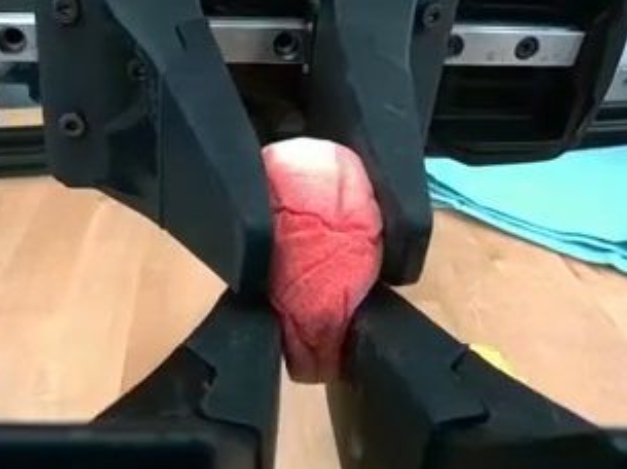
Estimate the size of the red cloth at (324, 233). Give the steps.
Actual size ≈ 3.3 cm
Endpoints: (320, 141), (331, 378)
Size in the image = sqrt((331 - 320)^2 + (378 - 141)^2) = 237 px
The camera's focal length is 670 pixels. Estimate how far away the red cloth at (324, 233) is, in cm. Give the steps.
Depth = focal length * actual size / size in the image = 670 * 3.3 / 237 = 9.3 cm
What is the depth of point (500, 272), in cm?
43.0
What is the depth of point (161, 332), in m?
0.388
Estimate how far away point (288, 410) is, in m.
0.330
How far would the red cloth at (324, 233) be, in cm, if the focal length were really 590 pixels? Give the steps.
Depth = focal length * actual size / size in the image = 590 * 3.3 / 237 = 8.2 cm
